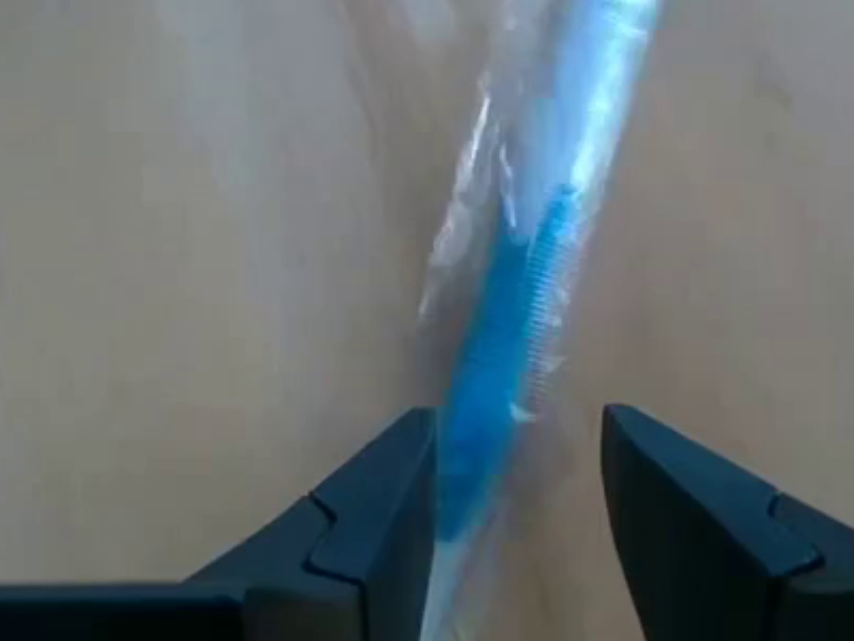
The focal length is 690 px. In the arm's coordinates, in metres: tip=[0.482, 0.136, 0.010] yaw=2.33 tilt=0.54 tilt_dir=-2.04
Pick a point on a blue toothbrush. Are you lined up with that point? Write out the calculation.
Blue toothbrush: at (515, 334)
Going straight down, the gripper lands at: (537, 427)
Error right in the image ≈ -0.003 m
Error up in the image ≈ 0.015 m
Image right, in the arm's axes = (cos(yaw), sin(yaw)) = (cos(2.33), sin(2.33)) = (-0.688, 0.725)
Image up, in the arm's axes = (-sin(yaw), cos(yaw)) = (-0.725, -0.688)
Move = error right * image right + error up * image up = -0.003 * (-0.688, 0.725) + 0.015 * (-0.725, -0.688) = (-0.009, -0.012) m
Goal = tip + move = (0.482, 0.136) + (-0.009, -0.012) = (0.473, 0.124) m
Distance to move = sqrt((-0.009)^2 + (-0.012)^2) = 0.015 m
Lined up (within 0.02 m)? 0.015 < 0.02, so yes
